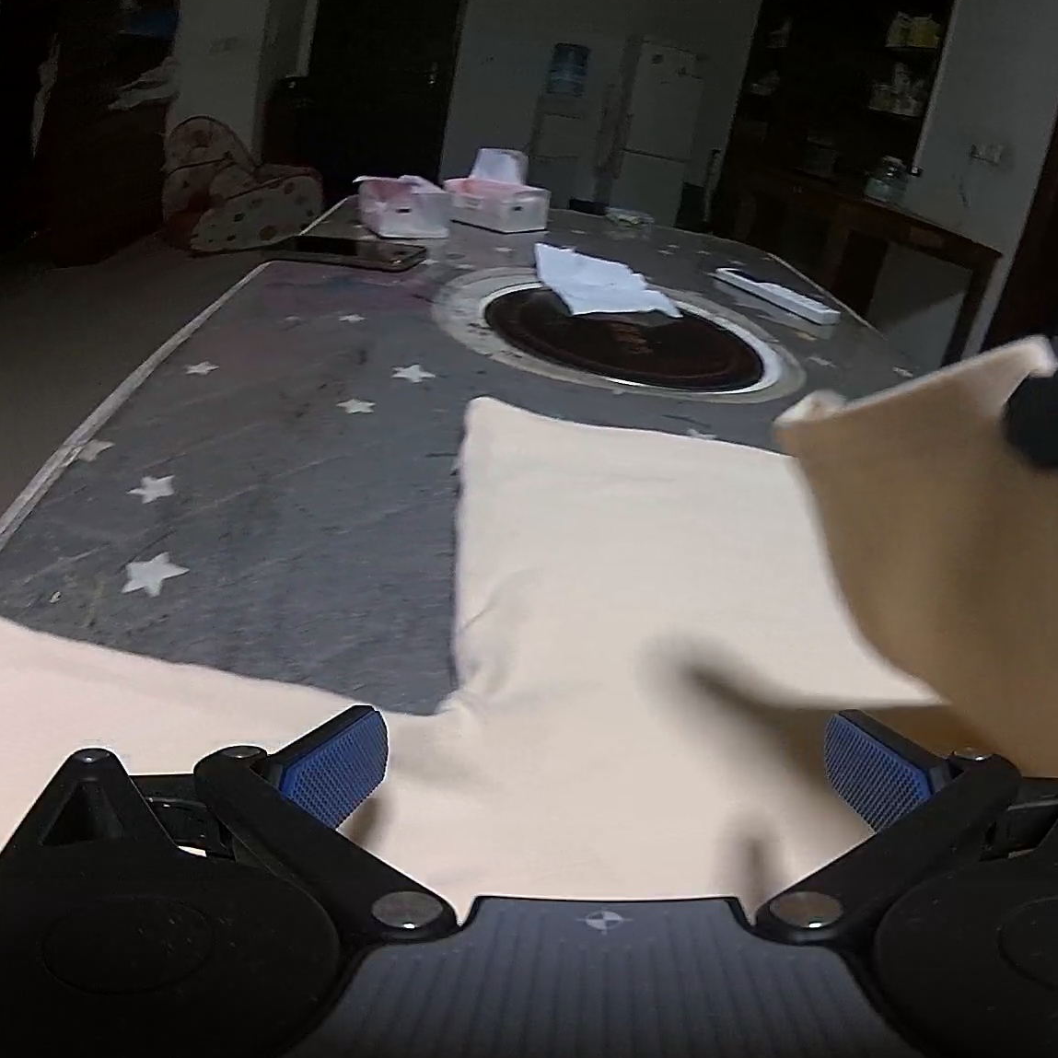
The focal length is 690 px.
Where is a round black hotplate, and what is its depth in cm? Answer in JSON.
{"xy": [632, 342], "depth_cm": 54.3}
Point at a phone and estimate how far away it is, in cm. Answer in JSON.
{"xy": [355, 255], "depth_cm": 59.6}
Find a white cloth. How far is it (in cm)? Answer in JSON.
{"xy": [604, 283], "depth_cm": 65.2}
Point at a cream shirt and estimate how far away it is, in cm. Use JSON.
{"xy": [632, 563], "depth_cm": 28.0}
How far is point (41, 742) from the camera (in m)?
0.151
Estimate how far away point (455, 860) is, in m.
0.162
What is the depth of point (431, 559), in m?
0.268
